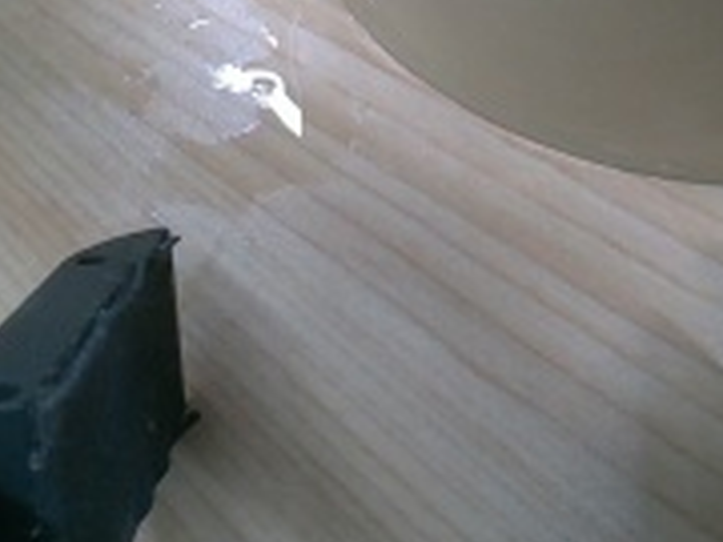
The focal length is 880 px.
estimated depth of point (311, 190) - 0.121 meters
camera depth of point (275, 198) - 0.120 meters
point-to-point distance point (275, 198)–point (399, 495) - 0.043 meters
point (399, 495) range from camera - 0.102 meters
